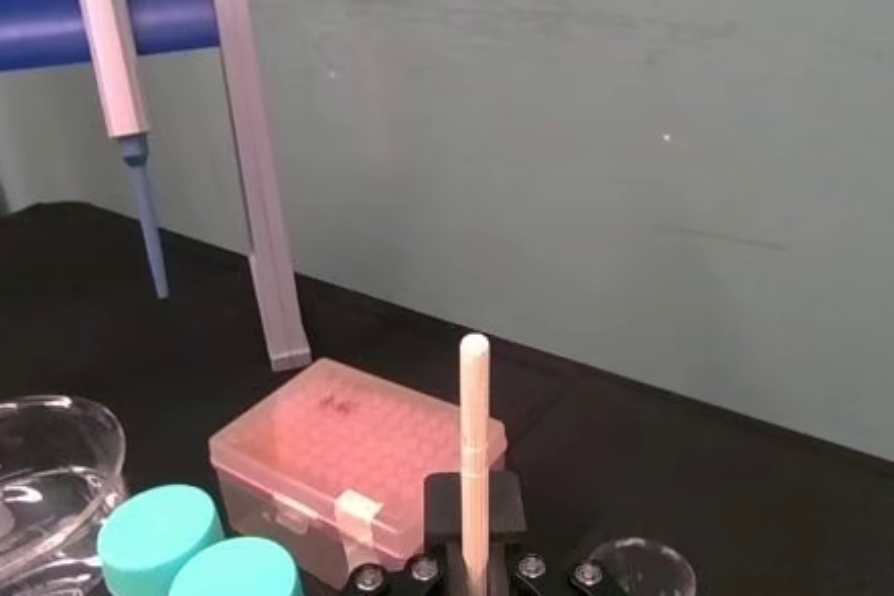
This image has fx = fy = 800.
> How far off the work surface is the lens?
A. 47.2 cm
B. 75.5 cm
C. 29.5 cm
C
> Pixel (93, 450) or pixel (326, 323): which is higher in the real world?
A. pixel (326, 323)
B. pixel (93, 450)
B
